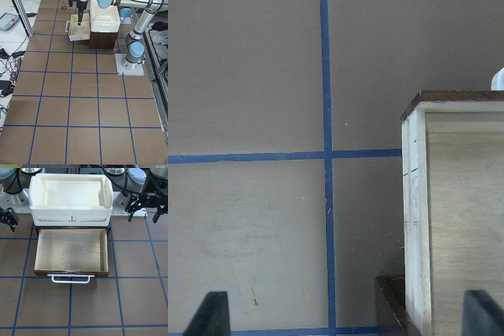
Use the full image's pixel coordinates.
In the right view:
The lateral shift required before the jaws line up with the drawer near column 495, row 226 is 6.5 inches to the right.
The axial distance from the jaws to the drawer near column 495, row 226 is 9.4 inches.
